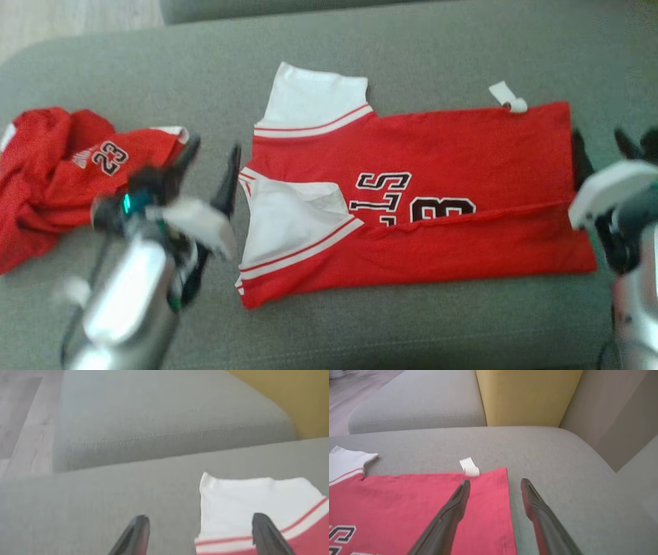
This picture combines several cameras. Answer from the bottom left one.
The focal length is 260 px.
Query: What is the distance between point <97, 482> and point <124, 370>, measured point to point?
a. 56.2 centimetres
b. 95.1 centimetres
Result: a
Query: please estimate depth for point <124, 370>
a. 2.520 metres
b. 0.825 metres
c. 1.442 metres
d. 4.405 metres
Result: b
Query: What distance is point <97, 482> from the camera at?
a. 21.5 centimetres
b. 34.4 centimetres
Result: b
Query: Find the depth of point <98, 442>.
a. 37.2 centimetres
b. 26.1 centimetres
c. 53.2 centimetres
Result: c
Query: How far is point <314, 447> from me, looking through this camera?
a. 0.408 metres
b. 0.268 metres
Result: a
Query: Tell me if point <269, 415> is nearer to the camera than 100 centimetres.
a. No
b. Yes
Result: b
